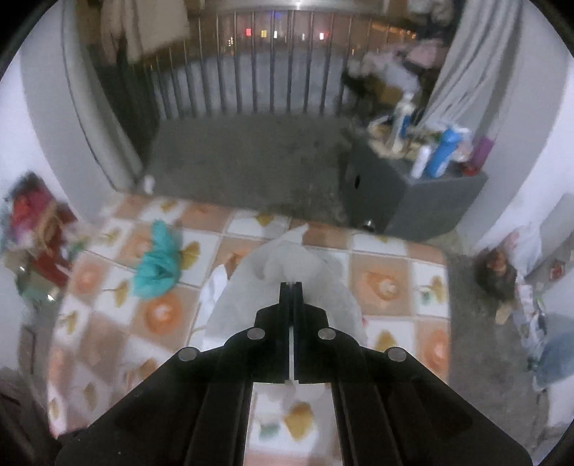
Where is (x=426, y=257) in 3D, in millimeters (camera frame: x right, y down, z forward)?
(229, 40, 314)

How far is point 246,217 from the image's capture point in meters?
0.348

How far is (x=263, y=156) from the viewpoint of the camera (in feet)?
4.407

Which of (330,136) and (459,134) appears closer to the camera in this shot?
(459,134)

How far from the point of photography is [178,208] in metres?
0.359

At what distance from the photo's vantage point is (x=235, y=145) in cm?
144.9

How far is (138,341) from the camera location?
23.0 centimetres

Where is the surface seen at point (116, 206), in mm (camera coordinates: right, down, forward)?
(-359, -56, 364)

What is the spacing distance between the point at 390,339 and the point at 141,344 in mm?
333

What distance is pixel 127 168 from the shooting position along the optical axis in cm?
111.2

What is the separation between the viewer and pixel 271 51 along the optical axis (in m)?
1.365

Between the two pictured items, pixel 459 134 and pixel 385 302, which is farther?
pixel 459 134

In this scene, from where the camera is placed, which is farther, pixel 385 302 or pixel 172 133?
pixel 172 133

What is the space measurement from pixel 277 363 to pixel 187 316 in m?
0.242

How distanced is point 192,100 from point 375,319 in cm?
231.5

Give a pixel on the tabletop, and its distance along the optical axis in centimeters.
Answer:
(389, 280), 29.3 centimeters

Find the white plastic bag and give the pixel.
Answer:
[264, 284]

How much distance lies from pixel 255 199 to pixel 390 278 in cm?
89.3

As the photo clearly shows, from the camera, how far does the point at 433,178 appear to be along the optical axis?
570mm
